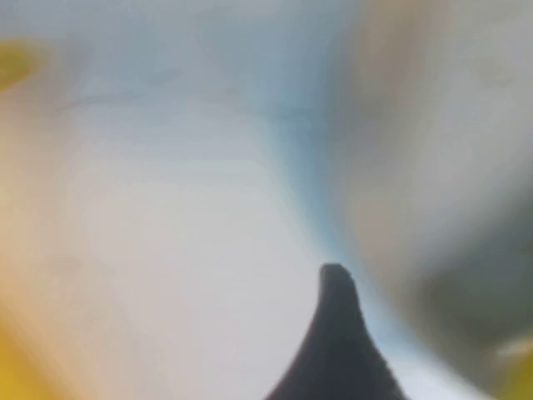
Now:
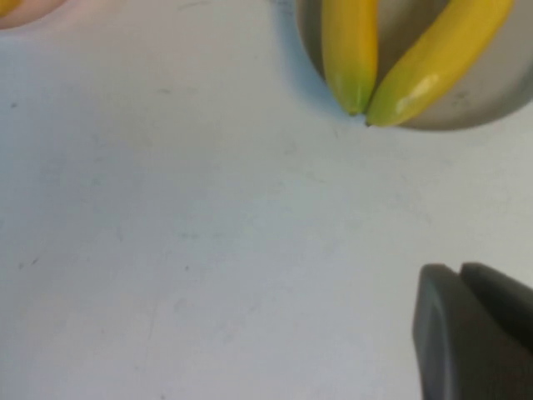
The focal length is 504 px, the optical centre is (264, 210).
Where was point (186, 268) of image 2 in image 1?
out of view
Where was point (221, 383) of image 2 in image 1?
out of view
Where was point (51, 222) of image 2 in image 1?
out of view
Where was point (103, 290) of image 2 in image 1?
out of view
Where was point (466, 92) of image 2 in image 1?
out of view
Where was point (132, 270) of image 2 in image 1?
out of view
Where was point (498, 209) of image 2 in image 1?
out of view
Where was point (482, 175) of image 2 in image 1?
out of view
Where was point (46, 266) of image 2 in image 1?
out of view
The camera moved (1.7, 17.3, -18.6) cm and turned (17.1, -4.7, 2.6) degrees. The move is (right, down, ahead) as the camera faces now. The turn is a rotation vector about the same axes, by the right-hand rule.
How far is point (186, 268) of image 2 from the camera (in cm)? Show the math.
In image 1: out of view, so can't triangulate
Depth ≈ 36.7 cm
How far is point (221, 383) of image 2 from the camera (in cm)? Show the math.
In image 1: out of view, so can't triangulate
Depth ≈ 35.5 cm
